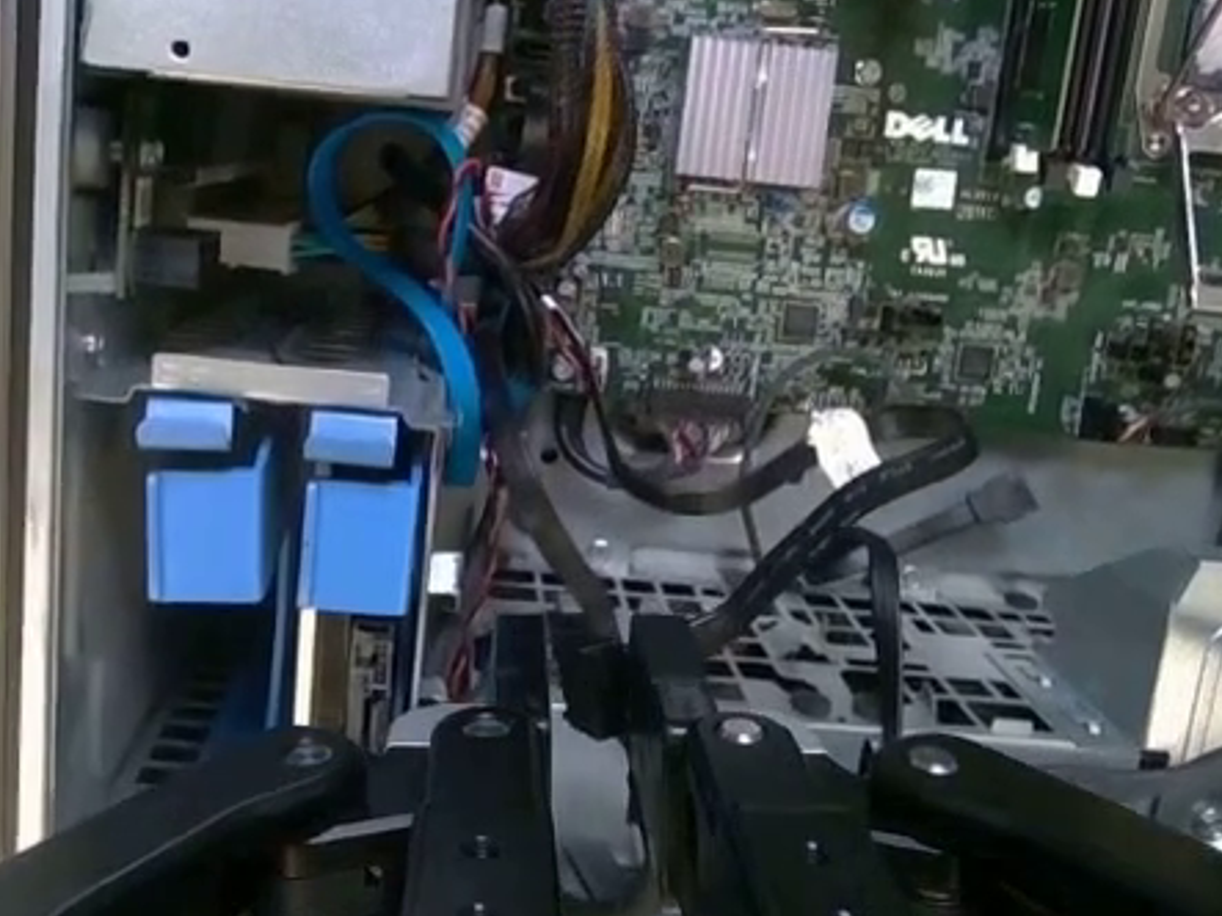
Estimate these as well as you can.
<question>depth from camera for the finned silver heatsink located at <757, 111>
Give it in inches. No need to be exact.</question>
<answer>13 inches.</answer>
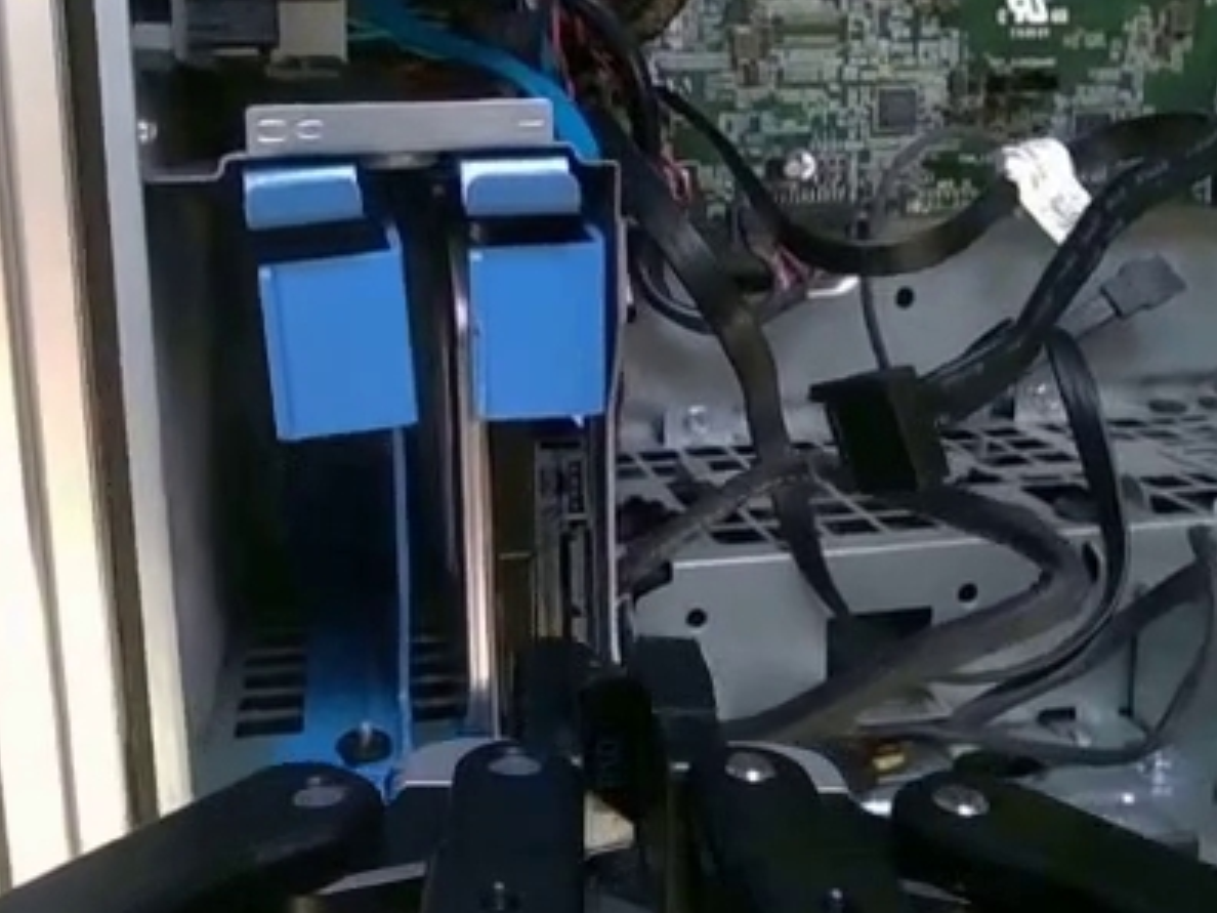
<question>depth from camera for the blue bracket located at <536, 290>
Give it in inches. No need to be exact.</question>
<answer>7 inches.</answer>
